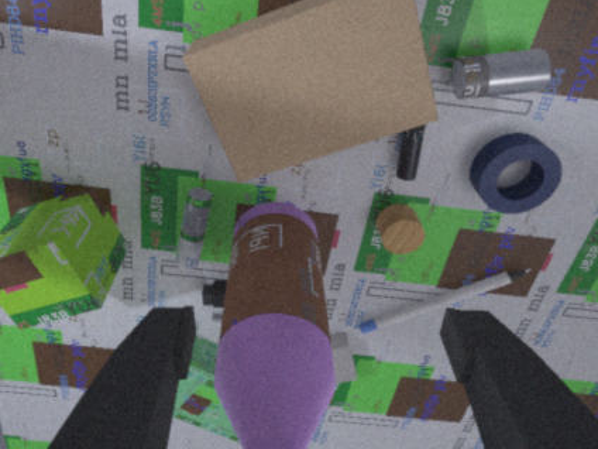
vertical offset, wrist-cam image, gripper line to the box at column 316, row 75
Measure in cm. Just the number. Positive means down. -0.5
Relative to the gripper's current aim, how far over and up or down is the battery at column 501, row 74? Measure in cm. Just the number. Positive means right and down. [12.3, -0.1]
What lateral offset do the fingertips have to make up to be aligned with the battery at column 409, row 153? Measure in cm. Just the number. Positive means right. 7.9
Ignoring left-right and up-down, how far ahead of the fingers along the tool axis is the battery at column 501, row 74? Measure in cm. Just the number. 18.9
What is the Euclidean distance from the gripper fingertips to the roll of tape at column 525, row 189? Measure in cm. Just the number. 27.5
